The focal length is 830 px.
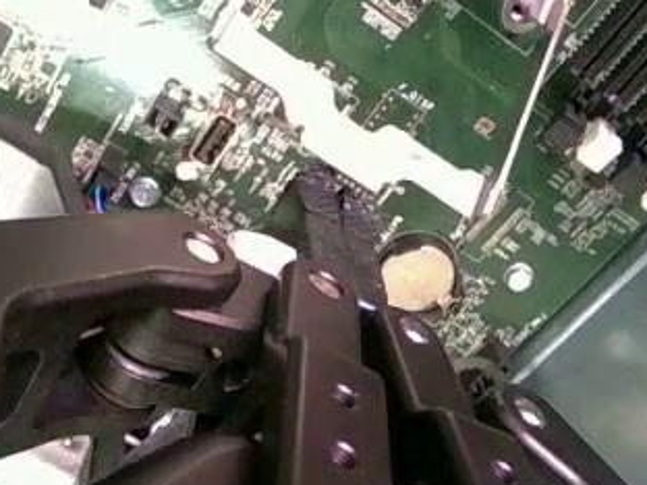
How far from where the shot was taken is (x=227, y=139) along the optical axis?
0.19 meters

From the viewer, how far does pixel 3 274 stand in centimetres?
8.5

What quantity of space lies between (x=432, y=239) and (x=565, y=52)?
0.05m

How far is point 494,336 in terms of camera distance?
0.23m

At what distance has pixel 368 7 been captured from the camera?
0.625 ft

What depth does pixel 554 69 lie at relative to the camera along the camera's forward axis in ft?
0.65

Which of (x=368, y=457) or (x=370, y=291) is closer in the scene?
(x=368, y=457)

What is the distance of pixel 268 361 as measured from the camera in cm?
10.1

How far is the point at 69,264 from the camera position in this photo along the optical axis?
9.4 centimetres

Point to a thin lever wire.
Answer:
(527, 112)

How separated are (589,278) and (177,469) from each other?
0.17 m

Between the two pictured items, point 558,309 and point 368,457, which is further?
point 558,309

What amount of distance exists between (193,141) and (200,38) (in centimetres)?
2.4

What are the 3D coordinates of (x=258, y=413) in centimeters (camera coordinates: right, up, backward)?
(-0.8, -2.0, -9.7)

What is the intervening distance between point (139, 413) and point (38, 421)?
1.4 cm

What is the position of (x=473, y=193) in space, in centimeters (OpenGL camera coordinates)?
(2.7, 0.9, -15.6)

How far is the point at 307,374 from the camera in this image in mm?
93
